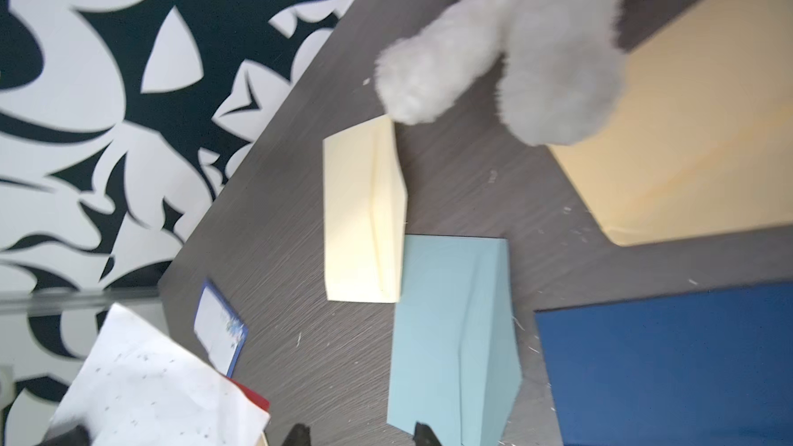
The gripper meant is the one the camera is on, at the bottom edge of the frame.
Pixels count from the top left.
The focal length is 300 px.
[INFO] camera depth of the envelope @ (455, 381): 0.32 meters
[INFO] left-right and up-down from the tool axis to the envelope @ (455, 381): right by 0.09 meters / down by 0.16 meters
